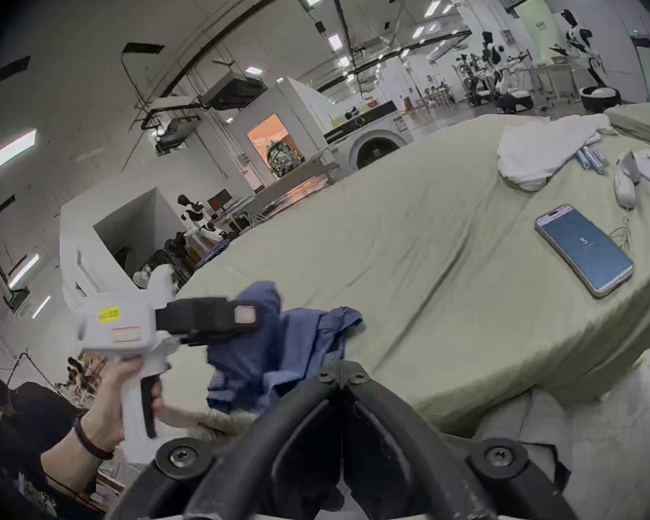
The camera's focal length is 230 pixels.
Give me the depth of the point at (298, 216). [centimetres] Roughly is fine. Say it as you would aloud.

Ninety-eight centimetres.

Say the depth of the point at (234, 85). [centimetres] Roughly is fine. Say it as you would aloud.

Four hundred twenty-four centimetres.

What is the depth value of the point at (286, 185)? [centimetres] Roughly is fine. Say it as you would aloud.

One hundred sixty-one centimetres.

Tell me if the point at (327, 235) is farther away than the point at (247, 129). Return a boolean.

False

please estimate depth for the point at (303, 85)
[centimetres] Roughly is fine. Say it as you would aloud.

Six hundred centimetres.

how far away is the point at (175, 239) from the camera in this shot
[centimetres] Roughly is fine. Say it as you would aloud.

Four hundred forty-six centimetres.

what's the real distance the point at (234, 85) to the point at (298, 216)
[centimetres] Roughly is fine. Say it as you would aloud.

Five hundred sixty centimetres.

